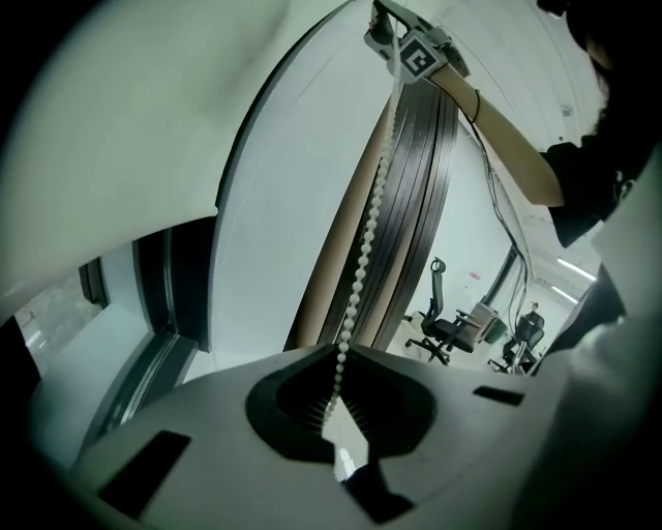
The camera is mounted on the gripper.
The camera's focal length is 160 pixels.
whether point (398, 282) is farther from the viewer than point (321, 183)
yes
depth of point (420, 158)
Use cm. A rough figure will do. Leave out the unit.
50
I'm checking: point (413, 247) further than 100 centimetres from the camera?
no
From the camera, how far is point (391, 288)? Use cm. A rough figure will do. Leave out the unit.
72
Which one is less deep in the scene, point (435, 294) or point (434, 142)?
point (434, 142)
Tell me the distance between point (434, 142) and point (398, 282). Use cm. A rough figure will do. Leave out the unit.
65
